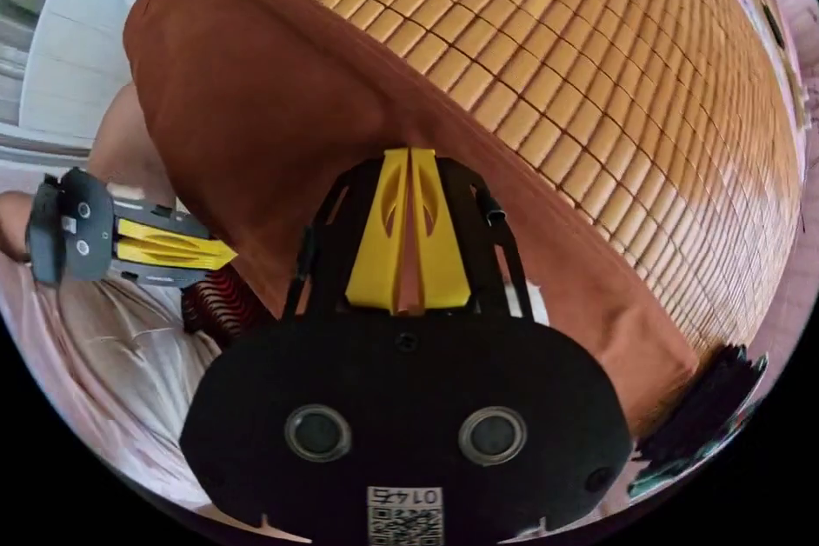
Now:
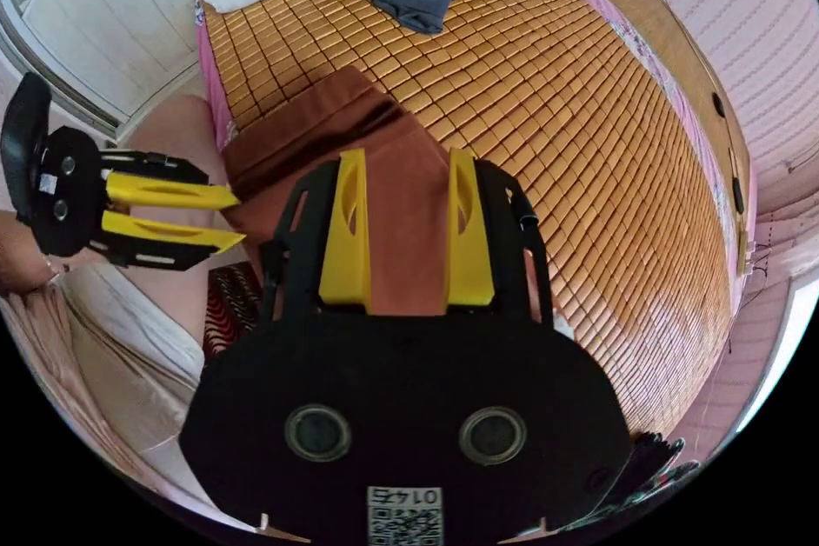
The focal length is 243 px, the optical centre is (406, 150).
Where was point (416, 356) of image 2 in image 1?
on the gripper
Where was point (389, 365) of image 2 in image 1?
on the gripper
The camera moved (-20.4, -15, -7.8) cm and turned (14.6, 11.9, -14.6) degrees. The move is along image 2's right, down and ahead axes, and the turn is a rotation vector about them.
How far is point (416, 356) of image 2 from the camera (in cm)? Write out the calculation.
Same point in image 1: it moves with the camera, so can't triangulate
Depth by eye ~ 4.1 cm
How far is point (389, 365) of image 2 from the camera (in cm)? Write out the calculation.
Same point in image 1: it moves with the camera, so can't triangulate
Depth by eye ~ 4.0 cm
